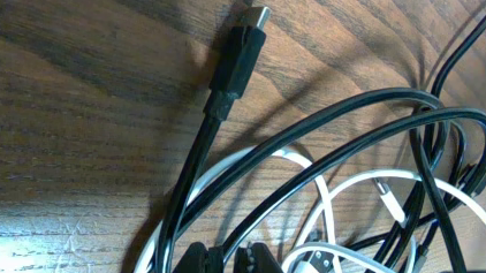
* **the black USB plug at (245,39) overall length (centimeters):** 3.2
